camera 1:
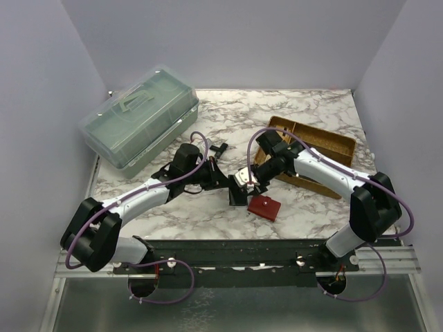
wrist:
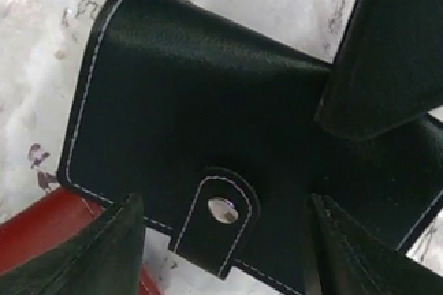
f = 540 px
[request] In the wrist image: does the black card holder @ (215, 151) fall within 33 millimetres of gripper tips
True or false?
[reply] true
